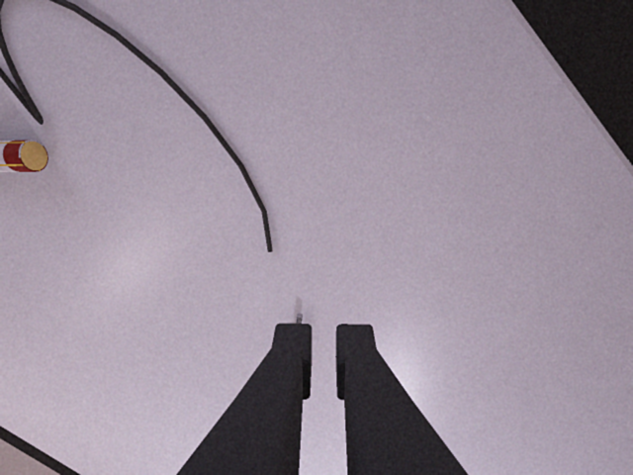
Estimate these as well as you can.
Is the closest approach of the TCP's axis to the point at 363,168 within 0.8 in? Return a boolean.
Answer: false
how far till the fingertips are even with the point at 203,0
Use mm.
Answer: about 100 mm
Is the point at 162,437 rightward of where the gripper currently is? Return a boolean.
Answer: false
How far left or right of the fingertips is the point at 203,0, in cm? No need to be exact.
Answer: left by 5 cm
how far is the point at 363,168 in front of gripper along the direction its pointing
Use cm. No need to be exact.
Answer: about 10 cm
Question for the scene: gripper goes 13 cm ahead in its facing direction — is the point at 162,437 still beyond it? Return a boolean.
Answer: true
